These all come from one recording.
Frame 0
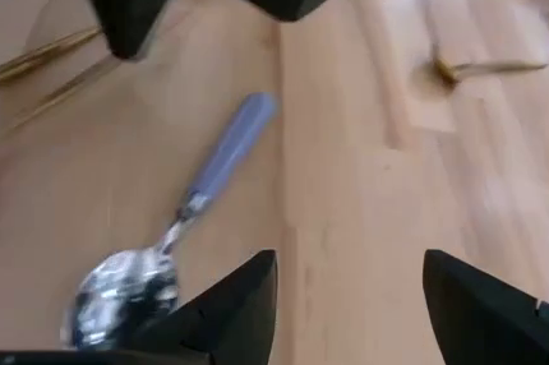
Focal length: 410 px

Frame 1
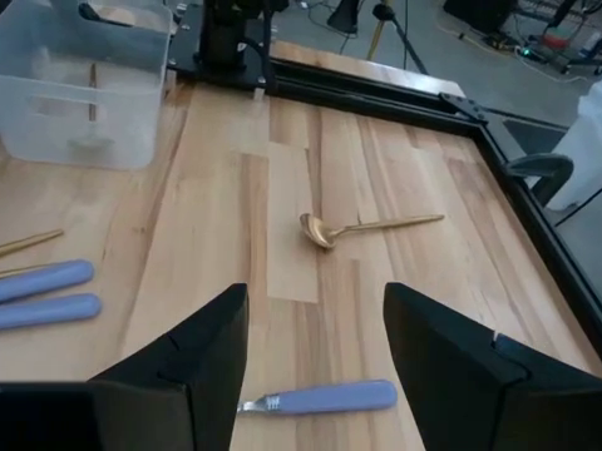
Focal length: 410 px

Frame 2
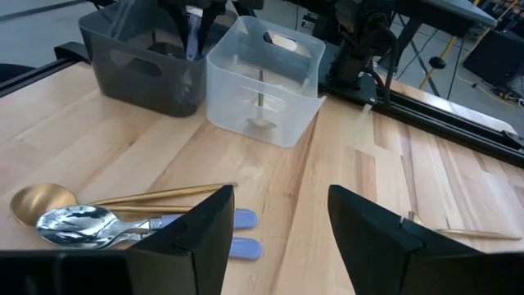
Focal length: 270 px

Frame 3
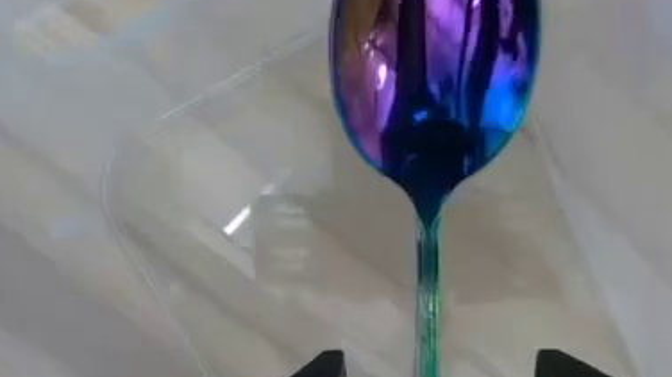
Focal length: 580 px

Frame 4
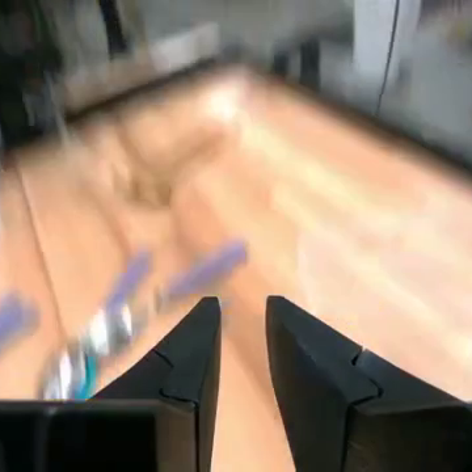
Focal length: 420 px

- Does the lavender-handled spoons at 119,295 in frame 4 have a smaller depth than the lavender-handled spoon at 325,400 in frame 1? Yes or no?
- No
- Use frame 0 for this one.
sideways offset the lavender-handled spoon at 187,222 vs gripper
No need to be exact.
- Left: 7cm
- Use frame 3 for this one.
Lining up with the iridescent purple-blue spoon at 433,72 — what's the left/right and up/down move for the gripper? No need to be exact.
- Left: 0cm, up: 5cm
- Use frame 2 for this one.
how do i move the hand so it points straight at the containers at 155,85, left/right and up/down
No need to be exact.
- Left: 13cm, up: 2cm
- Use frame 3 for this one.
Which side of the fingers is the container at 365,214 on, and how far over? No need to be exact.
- Left: 2cm
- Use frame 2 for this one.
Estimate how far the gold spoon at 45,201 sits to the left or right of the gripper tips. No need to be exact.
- Left: 18cm
